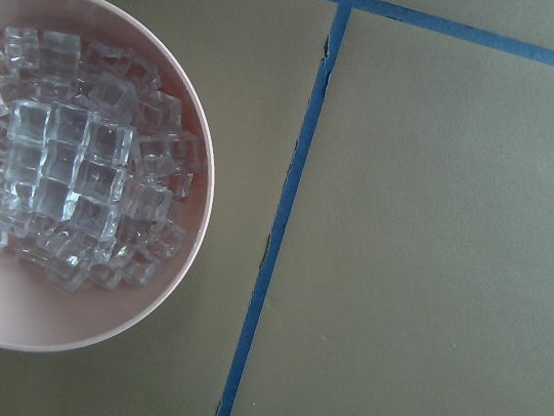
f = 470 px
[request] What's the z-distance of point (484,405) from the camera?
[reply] roughly 37.0 cm
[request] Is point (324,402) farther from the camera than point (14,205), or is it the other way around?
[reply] point (324,402)
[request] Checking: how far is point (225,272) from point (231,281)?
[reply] roughly 0.8 cm
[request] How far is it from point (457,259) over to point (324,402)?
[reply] roughly 14.8 cm
